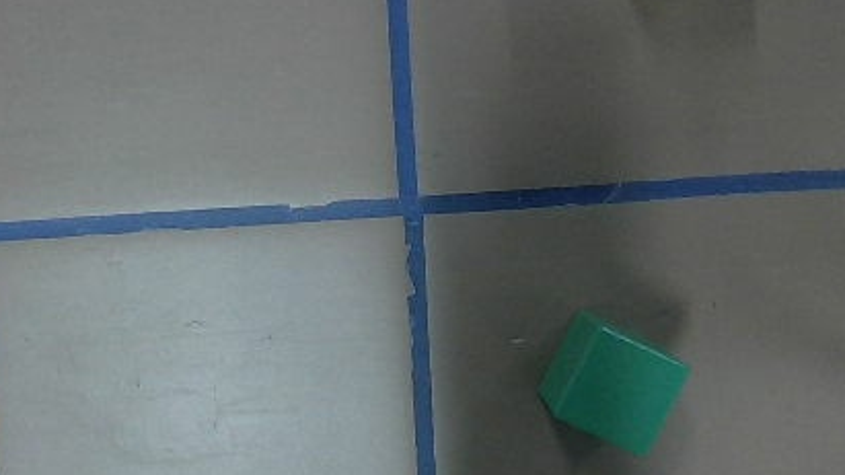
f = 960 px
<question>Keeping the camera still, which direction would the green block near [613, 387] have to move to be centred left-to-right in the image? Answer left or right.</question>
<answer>Left.</answer>
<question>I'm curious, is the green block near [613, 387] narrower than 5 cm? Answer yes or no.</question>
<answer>No.</answer>
